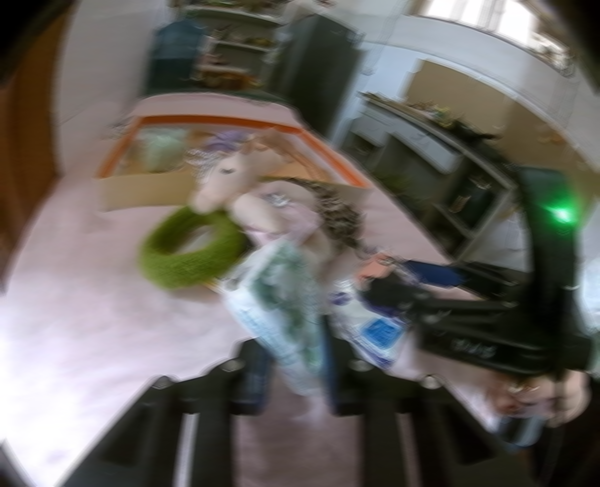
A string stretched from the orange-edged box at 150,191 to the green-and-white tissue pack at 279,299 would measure 15.8 centimeters.
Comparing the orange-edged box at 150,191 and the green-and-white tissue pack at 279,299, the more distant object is the orange-edged box.
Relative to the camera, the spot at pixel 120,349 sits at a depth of 9.1 centimeters.
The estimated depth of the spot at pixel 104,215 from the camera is 14.5 centimeters.
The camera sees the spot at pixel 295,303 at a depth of 9.7 centimeters.
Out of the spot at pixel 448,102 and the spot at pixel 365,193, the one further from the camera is the spot at pixel 448,102.
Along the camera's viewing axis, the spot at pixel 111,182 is 13.5 centimeters out.
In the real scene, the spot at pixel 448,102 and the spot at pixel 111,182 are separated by 204.3 centimeters, point to point.
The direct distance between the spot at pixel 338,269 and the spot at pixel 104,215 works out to 21.4 centimeters.
